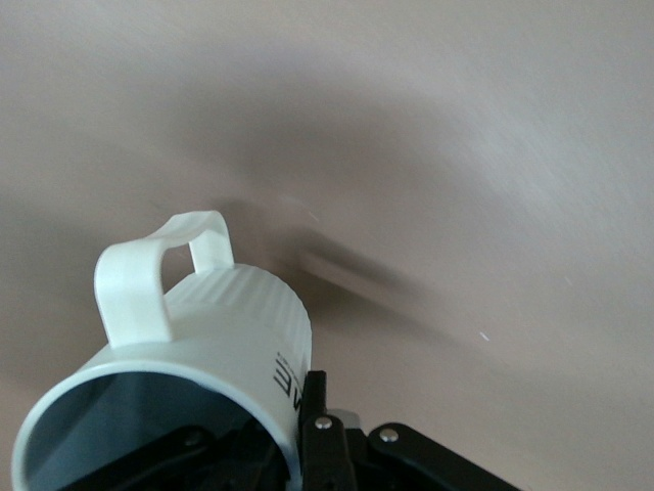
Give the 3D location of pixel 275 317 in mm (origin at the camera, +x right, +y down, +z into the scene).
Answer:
(-20, 26, 144)

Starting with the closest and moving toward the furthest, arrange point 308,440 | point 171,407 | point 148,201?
point 308,440
point 171,407
point 148,201

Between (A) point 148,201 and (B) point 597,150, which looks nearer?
(B) point 597,150

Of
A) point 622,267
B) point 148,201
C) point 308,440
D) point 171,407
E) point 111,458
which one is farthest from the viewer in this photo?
point 148,201

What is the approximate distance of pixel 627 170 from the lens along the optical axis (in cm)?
17.6

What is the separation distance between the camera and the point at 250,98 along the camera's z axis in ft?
0.644

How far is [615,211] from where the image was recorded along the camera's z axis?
0.181 m

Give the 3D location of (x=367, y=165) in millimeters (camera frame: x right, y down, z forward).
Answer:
(19, -40, 195)

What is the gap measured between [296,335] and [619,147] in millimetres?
163

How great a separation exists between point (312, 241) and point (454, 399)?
119mm

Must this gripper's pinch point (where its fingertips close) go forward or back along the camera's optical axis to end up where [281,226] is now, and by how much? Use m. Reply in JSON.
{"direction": "forward", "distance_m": 0.047}

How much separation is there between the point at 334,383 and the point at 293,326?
0.094 meters

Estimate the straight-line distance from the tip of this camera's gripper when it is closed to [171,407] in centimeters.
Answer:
5.6

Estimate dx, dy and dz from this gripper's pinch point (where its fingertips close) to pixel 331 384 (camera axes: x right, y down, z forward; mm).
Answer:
(12, 20, 67)

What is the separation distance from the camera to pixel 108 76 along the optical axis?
0.206 meters

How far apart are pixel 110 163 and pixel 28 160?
54 mm

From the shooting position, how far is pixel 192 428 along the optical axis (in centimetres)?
11.2

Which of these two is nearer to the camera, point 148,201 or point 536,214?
point 536,214

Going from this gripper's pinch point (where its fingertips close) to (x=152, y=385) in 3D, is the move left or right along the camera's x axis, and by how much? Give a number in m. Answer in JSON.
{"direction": "left", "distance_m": 0.061}

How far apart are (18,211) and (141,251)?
186mm

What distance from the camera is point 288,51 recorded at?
0.187m

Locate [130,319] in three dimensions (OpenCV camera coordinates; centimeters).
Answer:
(-5.5, 2.0, 10.9)

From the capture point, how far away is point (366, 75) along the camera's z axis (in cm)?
18.4

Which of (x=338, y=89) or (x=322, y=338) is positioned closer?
(x=338, y=89)

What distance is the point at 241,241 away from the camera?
217mm

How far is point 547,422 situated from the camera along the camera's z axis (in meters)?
0.215

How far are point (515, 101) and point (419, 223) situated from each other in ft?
0.228
